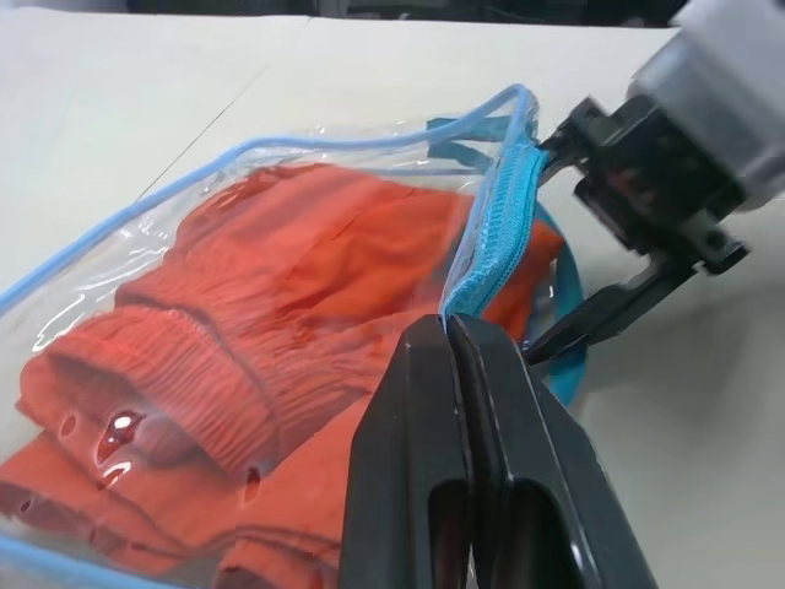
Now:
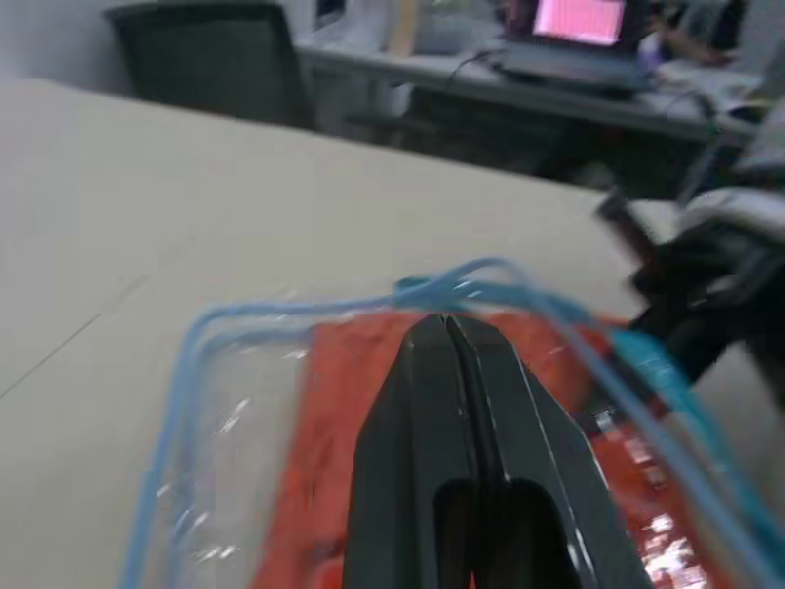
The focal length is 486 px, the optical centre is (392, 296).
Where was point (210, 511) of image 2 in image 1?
hidden
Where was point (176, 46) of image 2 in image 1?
out of view
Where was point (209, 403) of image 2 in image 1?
hidden
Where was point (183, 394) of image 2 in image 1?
hidden
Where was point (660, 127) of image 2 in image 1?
out of view
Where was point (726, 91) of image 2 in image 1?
out of view
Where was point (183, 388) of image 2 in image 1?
hidden
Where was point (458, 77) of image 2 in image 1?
out of view
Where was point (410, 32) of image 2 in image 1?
out of view
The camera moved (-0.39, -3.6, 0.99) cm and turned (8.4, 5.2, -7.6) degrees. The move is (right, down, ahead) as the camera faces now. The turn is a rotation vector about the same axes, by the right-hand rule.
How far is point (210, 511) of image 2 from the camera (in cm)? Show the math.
Same point in image 1: hidden, so can't triangulate
Depth by eye ≈ 18.3 cm
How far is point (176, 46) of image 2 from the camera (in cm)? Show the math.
Same point in image 1: out of view, so can't triangulate
Depth by eye ≈ 82.3 cm
